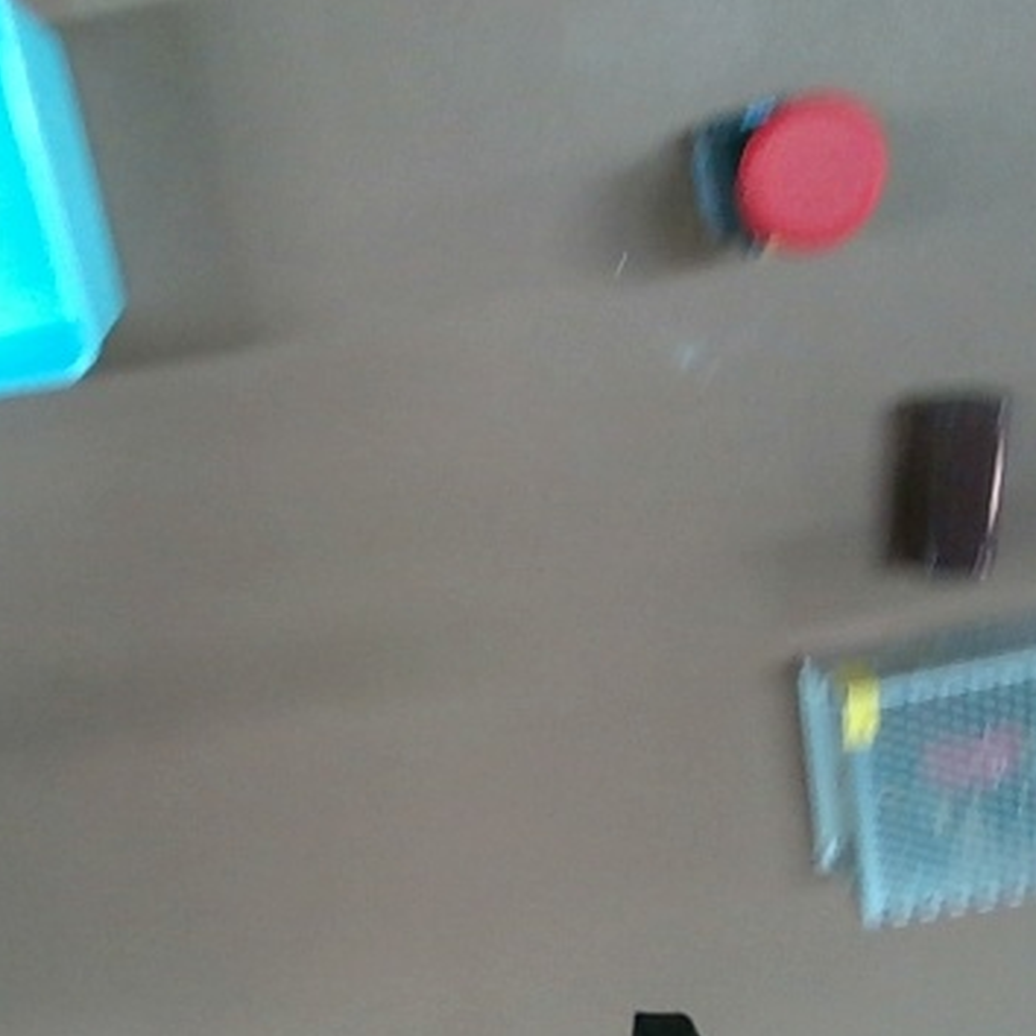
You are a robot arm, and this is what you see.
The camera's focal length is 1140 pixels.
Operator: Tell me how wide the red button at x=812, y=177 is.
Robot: 39 mm
